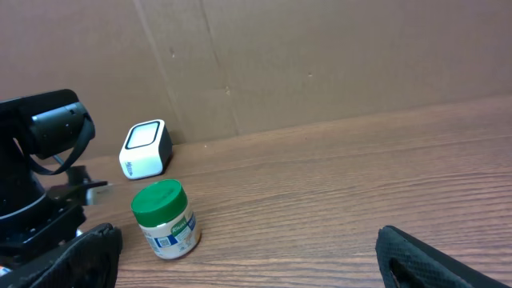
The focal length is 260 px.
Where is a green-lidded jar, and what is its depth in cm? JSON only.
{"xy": [162, 211], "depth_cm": 30.3}
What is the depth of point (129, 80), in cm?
63.4
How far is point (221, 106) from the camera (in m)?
0.63
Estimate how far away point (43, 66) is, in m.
0.65
